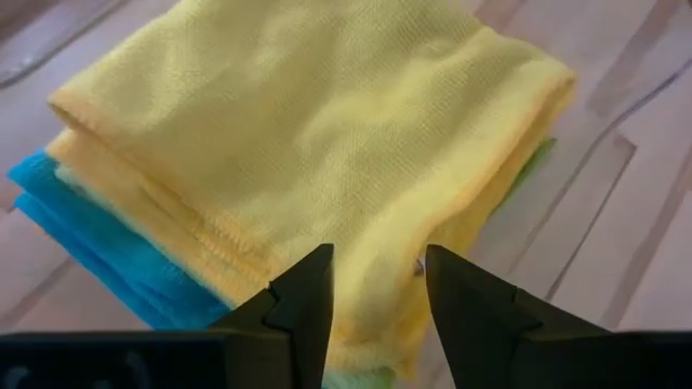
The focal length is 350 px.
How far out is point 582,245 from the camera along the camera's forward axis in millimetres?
217

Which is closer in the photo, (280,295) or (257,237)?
(280,295)

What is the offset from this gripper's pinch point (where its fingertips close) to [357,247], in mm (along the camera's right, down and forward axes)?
(-7, -1, 18)

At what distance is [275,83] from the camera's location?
13.7 centimetres

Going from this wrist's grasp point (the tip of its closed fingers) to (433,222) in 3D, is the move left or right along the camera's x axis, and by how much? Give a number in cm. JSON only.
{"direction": "right", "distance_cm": 2.0}

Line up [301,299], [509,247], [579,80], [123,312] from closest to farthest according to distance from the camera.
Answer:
[301,299]
[123,312]
[509,247]
[579,80]

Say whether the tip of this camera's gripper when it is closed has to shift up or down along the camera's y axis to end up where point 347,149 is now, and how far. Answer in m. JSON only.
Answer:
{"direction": "up", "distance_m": 0.038}

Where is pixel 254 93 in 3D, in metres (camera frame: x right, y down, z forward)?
(-0.036, -0.040, 0.134)

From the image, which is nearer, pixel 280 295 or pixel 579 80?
pixel 280 295

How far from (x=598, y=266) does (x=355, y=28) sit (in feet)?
0.66

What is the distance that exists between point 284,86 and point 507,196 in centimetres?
15.2

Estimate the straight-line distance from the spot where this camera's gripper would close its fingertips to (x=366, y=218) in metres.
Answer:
0.03

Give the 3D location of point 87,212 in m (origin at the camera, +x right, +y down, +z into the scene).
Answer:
(-0.103, 0.006, 0.136)

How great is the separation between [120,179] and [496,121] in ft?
0.48

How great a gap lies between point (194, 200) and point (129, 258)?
0.128 feet

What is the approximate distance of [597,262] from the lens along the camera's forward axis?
0.22m

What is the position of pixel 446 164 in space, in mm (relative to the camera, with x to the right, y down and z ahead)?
(38, -13, 138)

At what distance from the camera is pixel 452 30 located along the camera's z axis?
148 mm

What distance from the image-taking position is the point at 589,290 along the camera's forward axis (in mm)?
212

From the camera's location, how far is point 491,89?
0.14 metres

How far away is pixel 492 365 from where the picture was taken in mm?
66

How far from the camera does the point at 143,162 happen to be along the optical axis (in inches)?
4.82

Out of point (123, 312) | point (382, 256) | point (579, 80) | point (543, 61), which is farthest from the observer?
point (579, 80)

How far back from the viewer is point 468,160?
137mm

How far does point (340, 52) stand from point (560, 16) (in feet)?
0.66

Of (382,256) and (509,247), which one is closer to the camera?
(382,256)

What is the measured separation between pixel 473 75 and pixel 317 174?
3.01 inches
